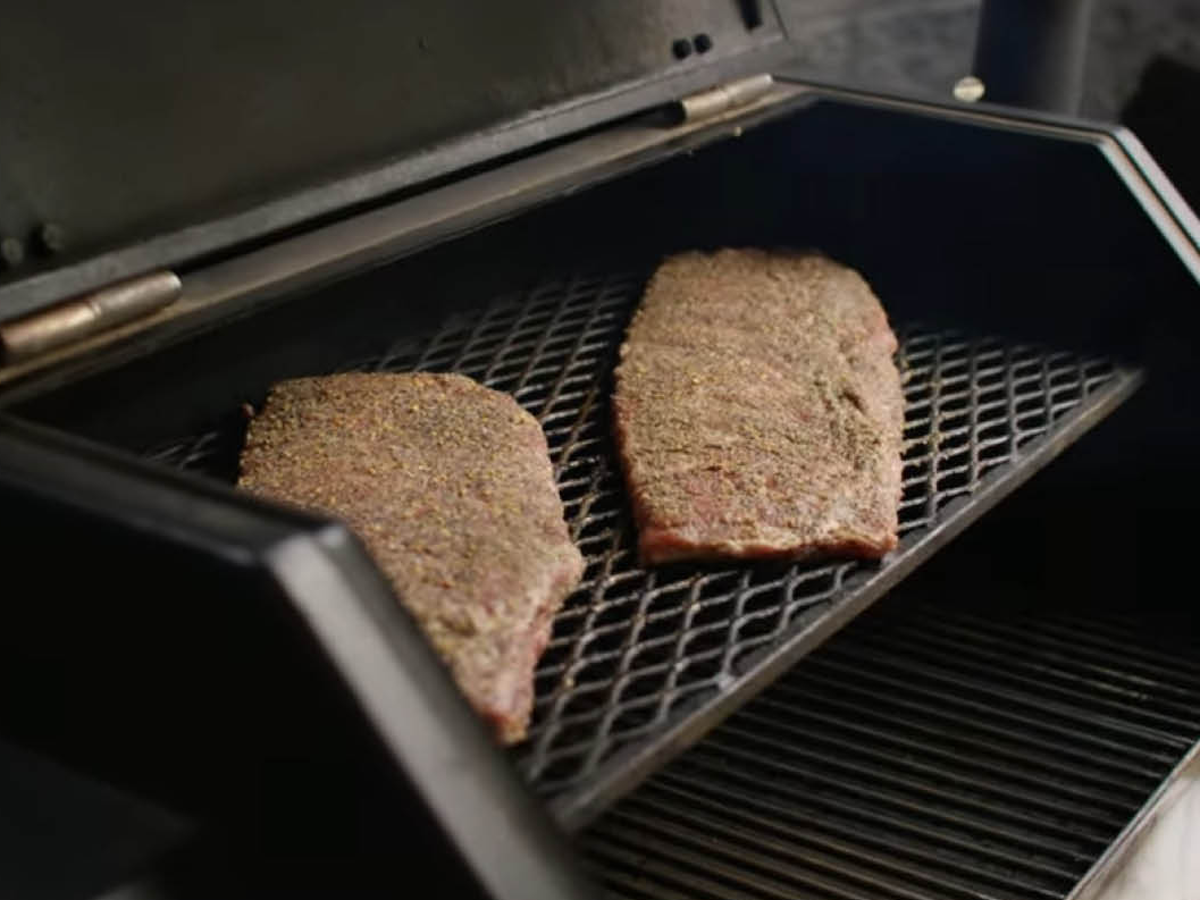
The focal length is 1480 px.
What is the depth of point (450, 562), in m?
0.997
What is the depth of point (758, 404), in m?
1.146
